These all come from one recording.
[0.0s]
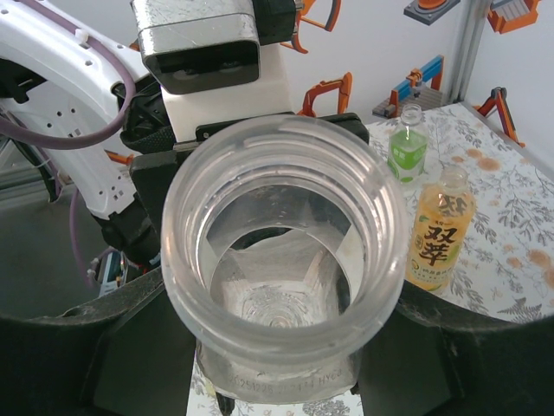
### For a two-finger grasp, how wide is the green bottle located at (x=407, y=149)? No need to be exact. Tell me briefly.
roughly 7 cm

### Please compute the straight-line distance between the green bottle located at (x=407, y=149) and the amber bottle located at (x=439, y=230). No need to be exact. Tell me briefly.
23 cm

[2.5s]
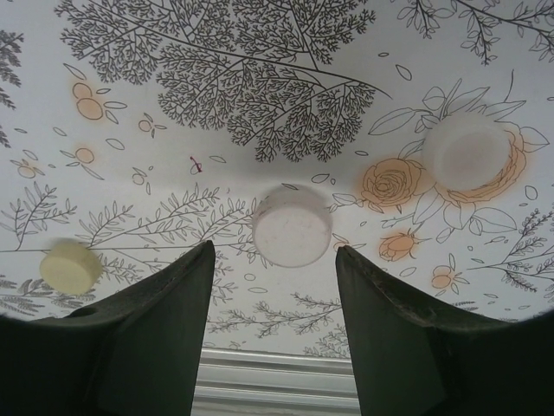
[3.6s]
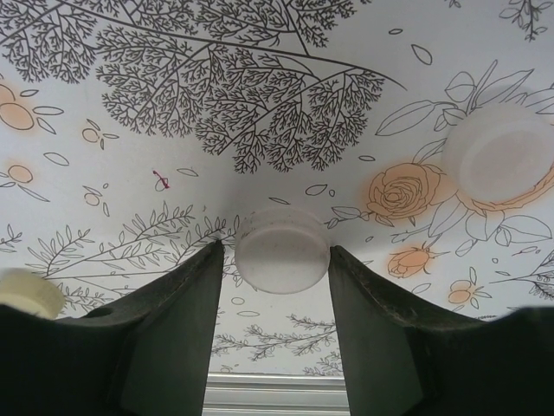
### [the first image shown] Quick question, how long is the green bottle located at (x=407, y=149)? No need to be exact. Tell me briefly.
Best guess, 14 cm.

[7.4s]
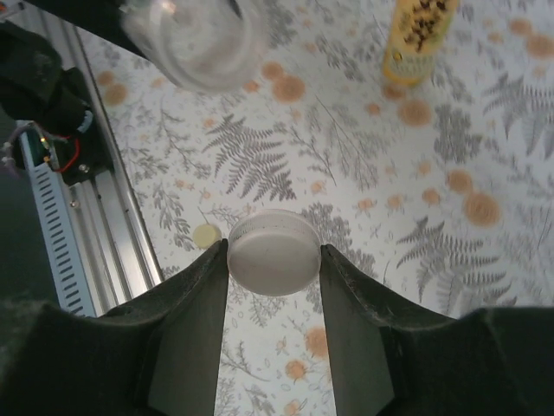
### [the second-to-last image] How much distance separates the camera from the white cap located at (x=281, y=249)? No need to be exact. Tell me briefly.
Roughly 14 cm.

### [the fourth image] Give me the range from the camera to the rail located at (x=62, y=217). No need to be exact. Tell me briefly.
Roughly 46 cm from the viewpoint.

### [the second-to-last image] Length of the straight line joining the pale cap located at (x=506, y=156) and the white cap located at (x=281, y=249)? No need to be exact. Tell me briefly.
8 cm

